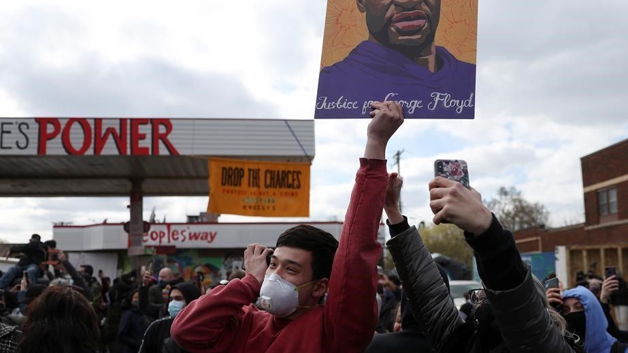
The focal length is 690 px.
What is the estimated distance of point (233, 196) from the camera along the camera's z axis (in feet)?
41.7

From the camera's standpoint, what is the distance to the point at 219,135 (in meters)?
16.7

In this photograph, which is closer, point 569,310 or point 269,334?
point 269,334

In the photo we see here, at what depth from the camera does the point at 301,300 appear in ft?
8.64

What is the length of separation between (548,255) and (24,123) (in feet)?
68.8

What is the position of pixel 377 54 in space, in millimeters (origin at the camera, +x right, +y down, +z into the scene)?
(263, -508, 2865)

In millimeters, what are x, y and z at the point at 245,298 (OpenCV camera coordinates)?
(-260, 463, 2594)

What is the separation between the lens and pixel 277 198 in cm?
1307

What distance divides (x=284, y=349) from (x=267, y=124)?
14.5 meters

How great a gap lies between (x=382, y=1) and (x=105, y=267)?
126 feet

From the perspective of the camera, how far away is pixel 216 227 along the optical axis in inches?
1426

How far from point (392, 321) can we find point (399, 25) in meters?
7.92

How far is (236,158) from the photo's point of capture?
1730cm

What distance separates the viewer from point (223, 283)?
14.1 ft

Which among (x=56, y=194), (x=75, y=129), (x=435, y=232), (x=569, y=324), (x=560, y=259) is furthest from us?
(x=435, y=232)

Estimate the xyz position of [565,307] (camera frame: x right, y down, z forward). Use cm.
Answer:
(181, 95, 503)

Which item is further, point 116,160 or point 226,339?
point 116,160

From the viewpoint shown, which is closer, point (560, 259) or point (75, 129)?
point (75, 129)

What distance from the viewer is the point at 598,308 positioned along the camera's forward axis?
497 cm

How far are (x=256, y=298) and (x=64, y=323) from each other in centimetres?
179

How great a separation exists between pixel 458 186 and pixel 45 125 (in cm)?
1566

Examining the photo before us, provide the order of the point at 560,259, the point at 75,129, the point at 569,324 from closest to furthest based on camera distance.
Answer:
the point at 569,324 → the point at 75,129 → the point at 560,259

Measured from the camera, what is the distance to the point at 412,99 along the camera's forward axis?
9.08ft
